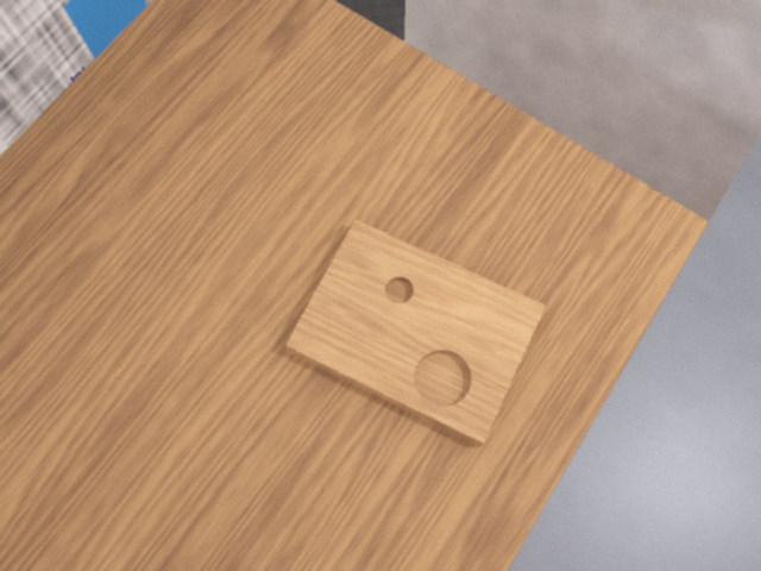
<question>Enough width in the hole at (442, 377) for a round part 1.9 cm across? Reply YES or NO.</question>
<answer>YES</answer>
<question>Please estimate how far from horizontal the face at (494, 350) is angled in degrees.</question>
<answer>0 deg</answer>
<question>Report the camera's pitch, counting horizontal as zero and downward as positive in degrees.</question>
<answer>71 deg</answer>
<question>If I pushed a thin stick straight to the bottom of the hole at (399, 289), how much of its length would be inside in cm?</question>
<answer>0.7 cm</answer>
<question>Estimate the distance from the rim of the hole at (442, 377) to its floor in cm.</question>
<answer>0.7 cm</answer>
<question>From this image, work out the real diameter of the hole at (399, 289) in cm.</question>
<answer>1.6 cm</answer>
